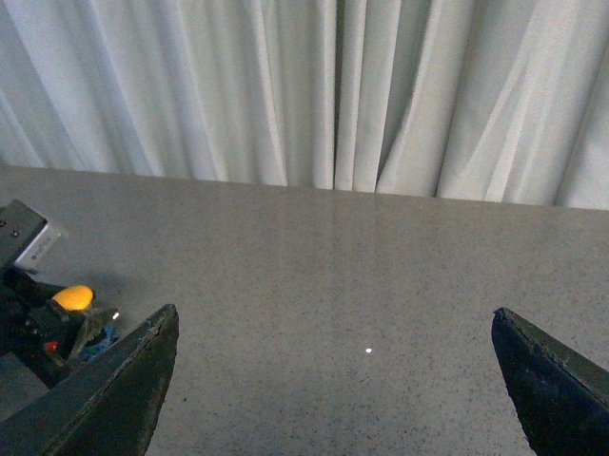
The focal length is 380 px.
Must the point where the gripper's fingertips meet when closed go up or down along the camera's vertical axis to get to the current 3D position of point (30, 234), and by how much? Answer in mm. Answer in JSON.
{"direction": "up", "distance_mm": 21}

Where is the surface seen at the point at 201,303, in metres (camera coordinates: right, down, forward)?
(-0.120, 0.082, 0.438)

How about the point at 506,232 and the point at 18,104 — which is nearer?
the point at 506,232

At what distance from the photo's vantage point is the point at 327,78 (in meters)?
0.56

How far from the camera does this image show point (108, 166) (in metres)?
0.78

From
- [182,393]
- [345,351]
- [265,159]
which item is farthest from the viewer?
[265,159]

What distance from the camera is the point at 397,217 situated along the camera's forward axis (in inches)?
23.20

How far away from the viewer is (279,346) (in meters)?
0.38

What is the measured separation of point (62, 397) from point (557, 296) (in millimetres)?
495

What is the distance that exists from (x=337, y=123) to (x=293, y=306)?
32.9cm

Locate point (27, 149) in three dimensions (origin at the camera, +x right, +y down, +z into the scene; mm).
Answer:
(-583, -175, 787)

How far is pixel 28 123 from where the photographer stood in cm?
75.7

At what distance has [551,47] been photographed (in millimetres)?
474

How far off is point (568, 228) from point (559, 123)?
0.15 metres

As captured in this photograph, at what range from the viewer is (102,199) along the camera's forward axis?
2.183ft

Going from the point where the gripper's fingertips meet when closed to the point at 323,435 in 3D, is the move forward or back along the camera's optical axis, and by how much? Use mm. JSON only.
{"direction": "forward", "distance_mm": 203}

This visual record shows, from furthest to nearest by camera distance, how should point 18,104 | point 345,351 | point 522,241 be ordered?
point 18,104 > point 522,241 > point 345,351

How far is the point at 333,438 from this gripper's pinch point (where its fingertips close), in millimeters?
247

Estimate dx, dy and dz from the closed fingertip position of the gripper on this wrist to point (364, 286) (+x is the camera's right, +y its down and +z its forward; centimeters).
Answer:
(6.4, 4.2, 35.5)

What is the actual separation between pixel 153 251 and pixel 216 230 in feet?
0.31

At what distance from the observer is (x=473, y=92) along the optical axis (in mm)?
526

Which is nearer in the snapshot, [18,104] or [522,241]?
[522,241]

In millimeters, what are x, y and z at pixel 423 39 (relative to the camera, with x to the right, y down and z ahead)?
(157, -256, 497)

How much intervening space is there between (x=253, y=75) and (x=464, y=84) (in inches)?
12.35

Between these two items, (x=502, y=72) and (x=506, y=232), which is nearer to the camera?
(x=502, y=72)

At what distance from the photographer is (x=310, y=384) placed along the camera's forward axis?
0.34 metres

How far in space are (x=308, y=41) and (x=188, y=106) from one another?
233 mm
